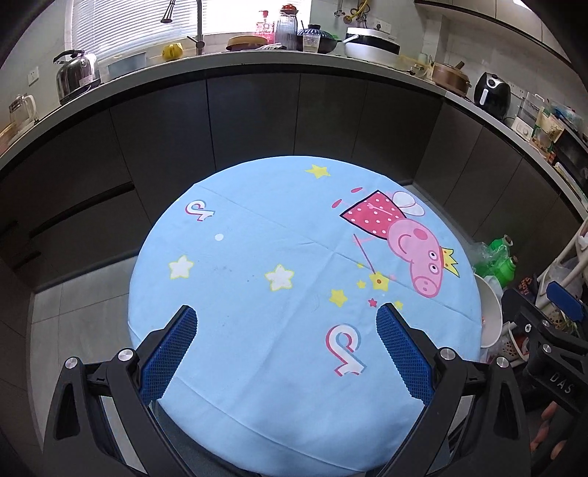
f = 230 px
Q: Tell me the distance between the camera and point (123, 266).
A. 910 mm
B. 428 mm
A: A.
Q: Could you estimate how far point (365, 184) is from the camera?
A. 669 mm
B. 436 mm
A: B.
Q: Distance from camera: which is greater, point (333, 343) or point (250, 170)?
A. point (250, 170)
B. point (333, 343)
A: A.
